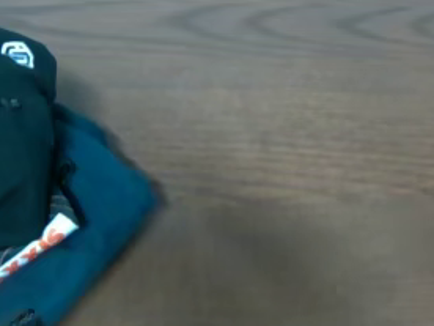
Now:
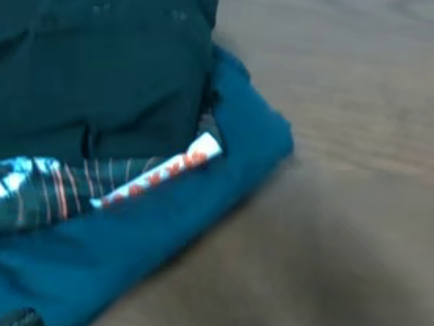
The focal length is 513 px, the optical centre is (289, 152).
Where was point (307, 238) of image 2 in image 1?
[184, 281]
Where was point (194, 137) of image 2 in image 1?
[47, 221]
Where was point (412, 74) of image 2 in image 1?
[270, 94]
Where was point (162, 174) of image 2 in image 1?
[20, 261]
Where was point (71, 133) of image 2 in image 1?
out of view
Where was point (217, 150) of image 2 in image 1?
[73, 227]
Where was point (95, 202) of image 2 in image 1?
out of view
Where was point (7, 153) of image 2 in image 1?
out of view
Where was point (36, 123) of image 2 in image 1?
out of view
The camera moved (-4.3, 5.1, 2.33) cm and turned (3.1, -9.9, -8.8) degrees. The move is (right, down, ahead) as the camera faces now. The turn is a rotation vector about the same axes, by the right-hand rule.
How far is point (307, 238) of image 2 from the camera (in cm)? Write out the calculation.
Same point in image 1: (184, 281)
Lens distortion: small
Corrected for the turn = (184, 281) rotated by (-3.1, 9.9, 8.8) degrees = (253, 297)
Shift in y = 297 - 238 = 59 px
Pixels from centre = 297 - 152 = 145 px
Depth = (focal length * move down - pixels from centre * move ahead) / shift = (513 * 5.1 - 145 * 2.33) / 59 = (2616.3 - 337.85) / 59 = 2278.45 / 59 = 38.6 cm
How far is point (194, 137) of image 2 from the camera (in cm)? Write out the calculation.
Same point in image 1: (47, 221)
Lens distortion: small
Corrected for the turn = (47, 221) rotated by (-3.1, 9.9, 8.8) degrees = (138, 215)
Shift in y = 215 - 137 = 78 px
Pixels from centre = 215 - 152 = 63 px
Depth = (focal length * move down - pixels from centre * move ahead) / shift = (513 * 5.1 - 63 * 2.33) / 78 = (2616.3 - 146.79) / 78 = 2469.51 / 78 = 31.7 cm
